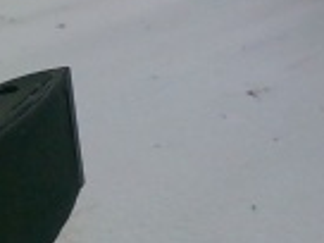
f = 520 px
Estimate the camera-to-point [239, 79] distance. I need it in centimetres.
29.4
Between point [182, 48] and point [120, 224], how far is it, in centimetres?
15.6
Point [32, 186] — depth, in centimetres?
7.9
